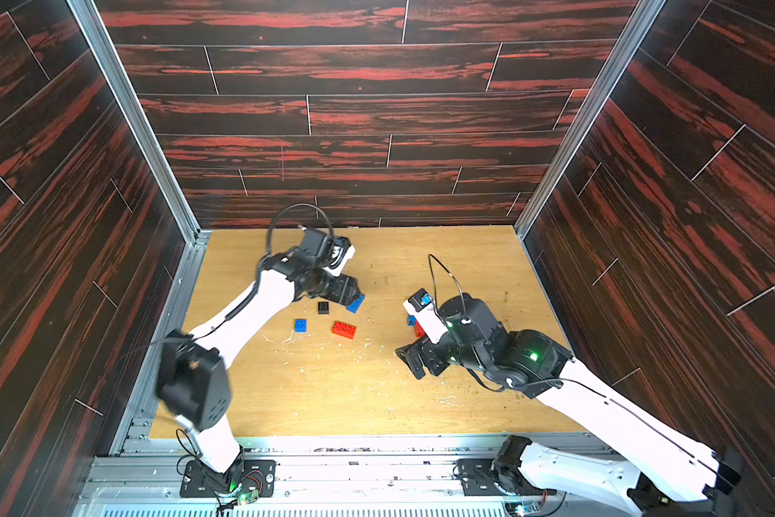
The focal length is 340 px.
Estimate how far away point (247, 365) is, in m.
0.92
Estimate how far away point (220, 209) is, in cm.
119.0
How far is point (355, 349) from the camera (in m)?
0.95
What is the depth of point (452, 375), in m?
0.91
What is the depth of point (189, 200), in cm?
116.0
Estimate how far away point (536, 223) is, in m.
1.17
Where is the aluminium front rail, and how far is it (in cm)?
(318, 476), 76.6 cm
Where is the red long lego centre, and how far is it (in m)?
(340, 328), 0.967 m
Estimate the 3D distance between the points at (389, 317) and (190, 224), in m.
0.76
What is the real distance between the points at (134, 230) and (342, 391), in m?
0.70
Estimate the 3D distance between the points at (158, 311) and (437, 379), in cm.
84.9
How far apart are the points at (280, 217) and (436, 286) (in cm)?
36.3
